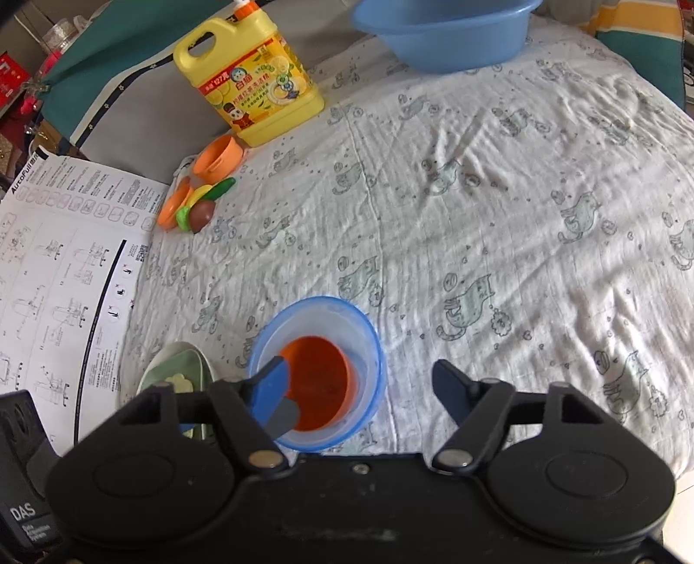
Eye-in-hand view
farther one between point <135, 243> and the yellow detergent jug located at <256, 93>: point <135, 243>
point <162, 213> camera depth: 511 millimeters
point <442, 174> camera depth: 283 millimeters
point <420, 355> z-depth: 218 millimeters
